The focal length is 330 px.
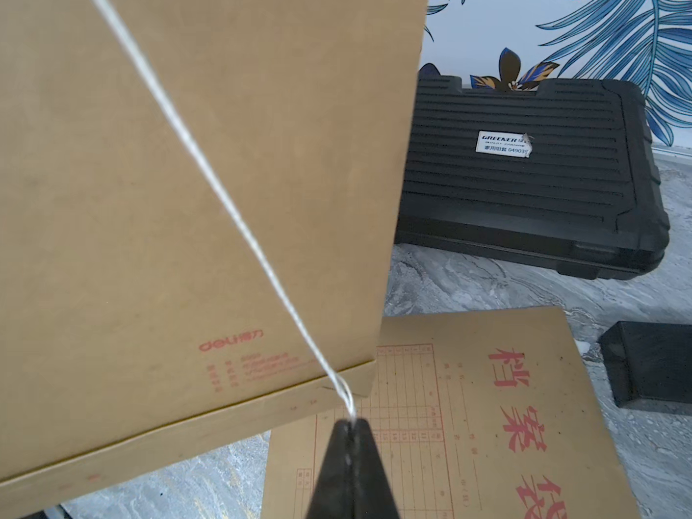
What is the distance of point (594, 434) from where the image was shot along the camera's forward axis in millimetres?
322

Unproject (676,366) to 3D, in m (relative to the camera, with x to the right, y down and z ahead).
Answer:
(0.310, 0.093, 0.302)

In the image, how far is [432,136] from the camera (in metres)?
0.465

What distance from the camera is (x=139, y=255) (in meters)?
0.108

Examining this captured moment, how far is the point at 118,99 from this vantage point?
0.080m

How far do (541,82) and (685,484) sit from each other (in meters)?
0.477

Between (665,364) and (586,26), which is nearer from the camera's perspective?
(665,364)

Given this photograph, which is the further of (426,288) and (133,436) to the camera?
(426,288)

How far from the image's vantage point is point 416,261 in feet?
1.491

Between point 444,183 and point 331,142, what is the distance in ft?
1.120

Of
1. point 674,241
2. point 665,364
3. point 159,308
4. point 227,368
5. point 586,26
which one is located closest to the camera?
point 159,308

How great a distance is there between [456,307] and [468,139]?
0.217 meters

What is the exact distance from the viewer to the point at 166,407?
0.158 metres

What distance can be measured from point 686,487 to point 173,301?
0.442m

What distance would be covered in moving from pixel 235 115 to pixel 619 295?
0.470 meters

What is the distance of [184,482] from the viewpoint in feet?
1.208

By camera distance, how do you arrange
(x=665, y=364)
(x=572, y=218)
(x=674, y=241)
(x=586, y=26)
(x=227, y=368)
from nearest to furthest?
(x=227, y=368) → (x=665, y=364) → (x=572, y=218) → (x=674, y=241) → (x=586, y=26)

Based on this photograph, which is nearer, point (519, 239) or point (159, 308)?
point (159, 308)

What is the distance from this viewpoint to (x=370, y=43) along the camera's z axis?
3.76 inches

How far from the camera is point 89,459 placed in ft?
0.521

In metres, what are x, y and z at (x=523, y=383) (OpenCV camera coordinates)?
(0.193, 0.125, 0.355)

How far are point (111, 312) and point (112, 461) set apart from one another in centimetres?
9.5

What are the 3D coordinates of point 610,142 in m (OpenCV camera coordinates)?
(0.334, -0.138, 0.402)
